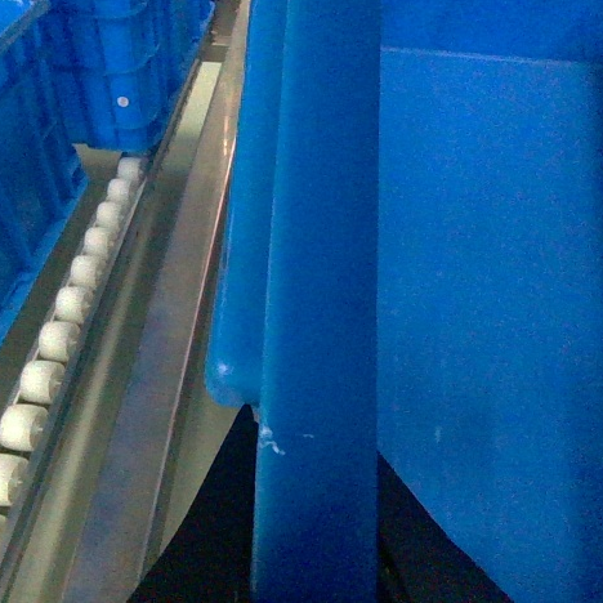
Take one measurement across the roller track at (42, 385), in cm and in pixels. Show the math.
Actual span ~ 3.1 cm
Edges: (21, 376), (63, 395)
Span in pixels = sqrt((63 - 21)**2 + (395 - 376)**2) = 46 px
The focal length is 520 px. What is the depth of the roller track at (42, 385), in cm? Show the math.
Depth = focal length * actual span / span in pixels = 520 * 3.1 / 46 = 35.0 cm
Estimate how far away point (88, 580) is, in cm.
25.3
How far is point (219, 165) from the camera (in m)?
0.44
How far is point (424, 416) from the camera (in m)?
0.22
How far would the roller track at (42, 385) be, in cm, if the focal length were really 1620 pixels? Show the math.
Depth = focal length * actual span / span in pixels = 1620 * 3.1 / 46 = 109.2 cm
